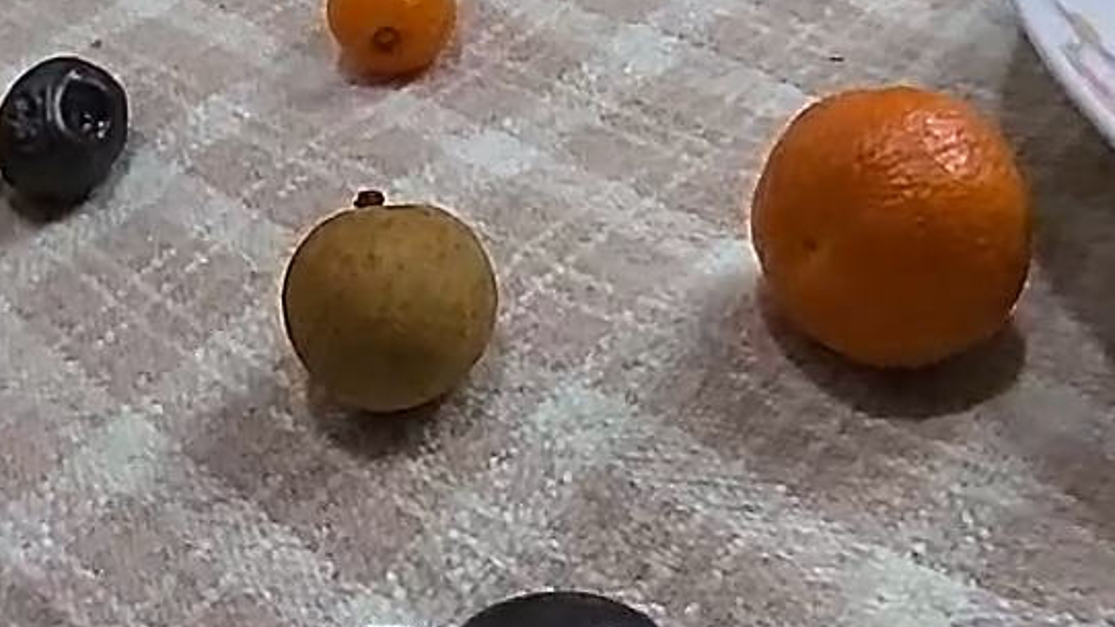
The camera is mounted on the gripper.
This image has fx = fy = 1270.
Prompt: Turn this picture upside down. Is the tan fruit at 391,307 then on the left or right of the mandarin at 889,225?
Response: Right.

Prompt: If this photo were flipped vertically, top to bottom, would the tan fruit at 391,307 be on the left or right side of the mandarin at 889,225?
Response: Left.

